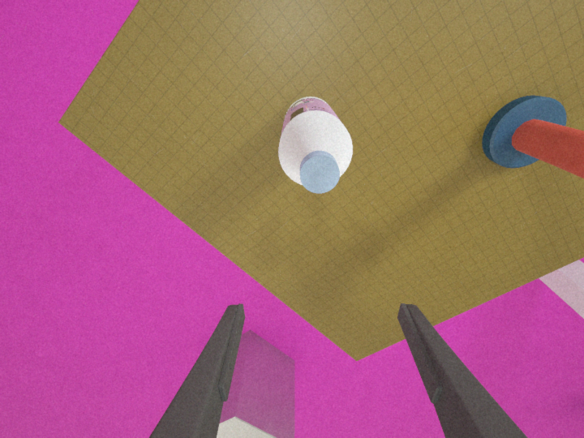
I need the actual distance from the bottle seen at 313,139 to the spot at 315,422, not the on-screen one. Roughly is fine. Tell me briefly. 266 centimetres
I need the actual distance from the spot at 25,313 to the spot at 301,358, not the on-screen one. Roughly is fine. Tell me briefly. 168 centimetres
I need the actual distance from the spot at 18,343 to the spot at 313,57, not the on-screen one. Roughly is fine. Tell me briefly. 249 centimetres
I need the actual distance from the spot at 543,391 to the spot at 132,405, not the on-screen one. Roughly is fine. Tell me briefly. 307 centimetres
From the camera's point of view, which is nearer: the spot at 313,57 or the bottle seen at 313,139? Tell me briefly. That's the bottle seen at 313,139.
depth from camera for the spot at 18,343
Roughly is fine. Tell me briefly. Its depth is about 174 centimetres.
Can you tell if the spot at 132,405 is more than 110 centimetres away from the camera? yes
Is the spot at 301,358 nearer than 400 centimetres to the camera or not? yes
